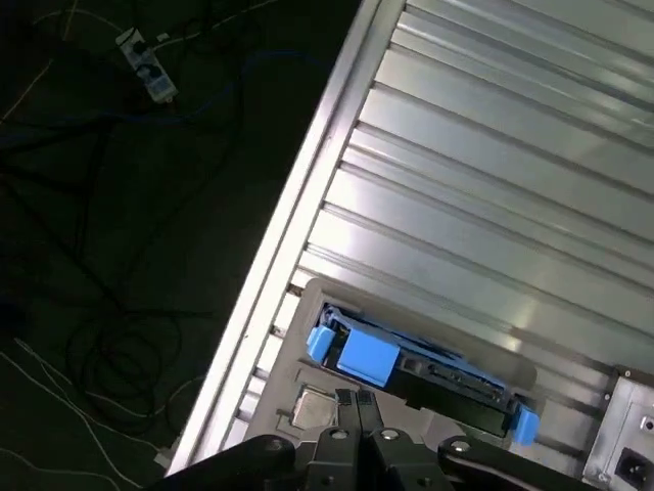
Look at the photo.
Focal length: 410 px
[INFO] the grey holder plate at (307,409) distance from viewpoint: 0.336 m
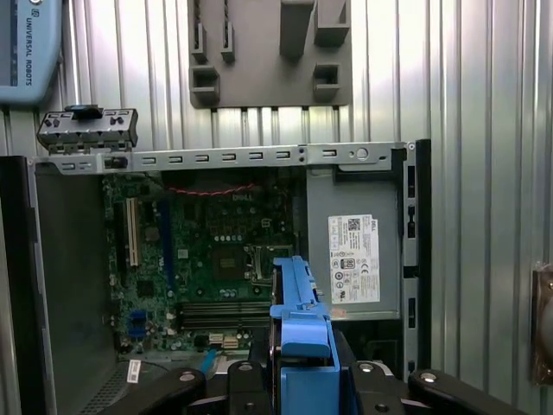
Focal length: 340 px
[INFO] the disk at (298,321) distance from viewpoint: 0.131 m
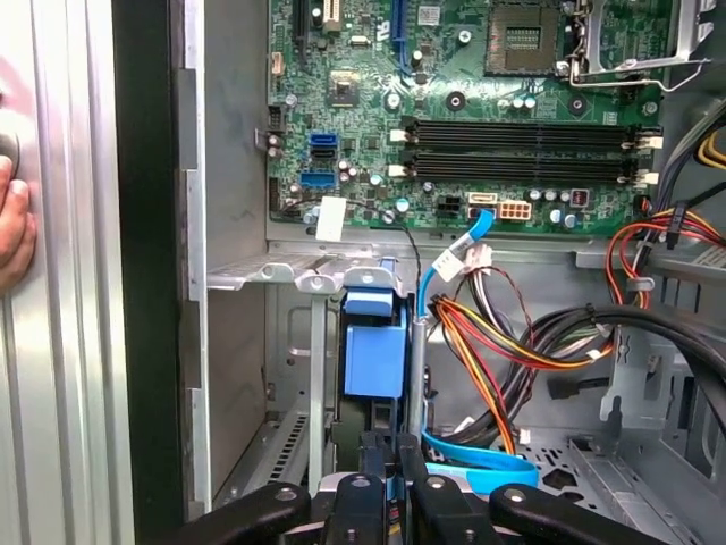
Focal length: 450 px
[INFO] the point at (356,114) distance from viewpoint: 0.286 m
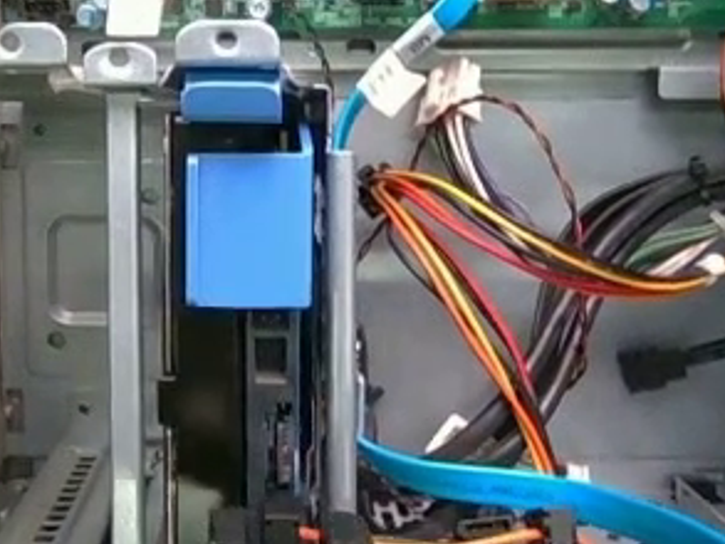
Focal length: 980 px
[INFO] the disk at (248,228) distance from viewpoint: 0.163 m
